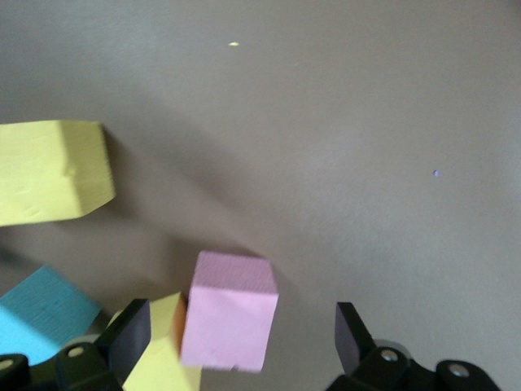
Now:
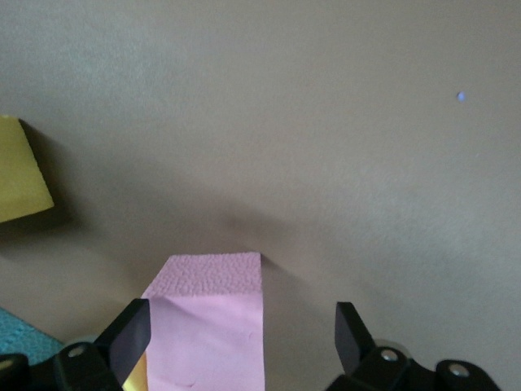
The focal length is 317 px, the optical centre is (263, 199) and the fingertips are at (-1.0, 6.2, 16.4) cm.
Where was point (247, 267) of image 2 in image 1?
[262, 272]
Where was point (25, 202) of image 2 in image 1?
[97, 191]
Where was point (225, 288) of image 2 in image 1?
[247, 287]
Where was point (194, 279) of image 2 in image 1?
[224, 276]
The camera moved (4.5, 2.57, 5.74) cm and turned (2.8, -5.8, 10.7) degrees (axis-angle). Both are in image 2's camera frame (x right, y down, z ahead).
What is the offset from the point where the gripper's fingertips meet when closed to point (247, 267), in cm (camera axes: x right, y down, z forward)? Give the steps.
Match in image 1: (262, 272)
Lens distortion: small
Corrected for the turn = (262, 272) rotated by (-2.8, 5.8, -10.7) degrees = (310, 285)
Parallax in x = 310 - 247 = 63 px
Pixels from centre = 310 - 263 = 47 px
Depth = (focal length × move right - pixels from centre × move ahead) / parallax = (317 × 4.5 - 47 × 5.74) / 63 = (1426.5 - 269.78) / 63 = 1156.72 / 63 = 18.4 cm
Right of the camera = (x - centre x) × depth / focal length = (247 - 263) × 18.4 / 317 = -0.9 cm
Down from the camera = (y - centre y) × depth / focal length = (267 - 199) × 18.4 / 317 = 3.9 cm
From the fingertips = (right, down, depth) - fingertips = (-0.9, 3.9, 18.4) - (-1.0, 6.2, 16.4) = (0.1, -2.3, 2.0) cm
Would the fingertips close on that exact spot? no
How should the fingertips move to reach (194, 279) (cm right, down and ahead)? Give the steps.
Match in image 1: (224, 276)
Lens distortion: small
Corrected for the turn = (224, 276) rotated by (-2.8, 5.8, -10.7) degrees = (272, 295)
Parallax in x = 272 - 194 = 78 px
Pixels from centre = 272 - 263 = 9 px
Depth = (focal length × move right - pixels from centre × move ahead) / parallax = (317 × 4.5 - 9 × 5.74) / 78 = (1426.5 - 51.66) / 78 = 1374.84 / 78 = 17.6 cm
Right of the camera = (x - centre x) × depth / focal length = (194 - 263) × 17.6 / 317 = -3.8 cm
Down from the camera = (y - centre y) × depth / focal length = (279 - 199) × 17.6 / 317 = 4.4 cm
From the fingertips = (right, down, depth) - fingertips = (-3.8, 4.4, 17.6) - (-1.0, 6.2, 16.4) = (-2.8, -1.8, 1.2) cm
Would the fingertips close on that exact spot? maybe
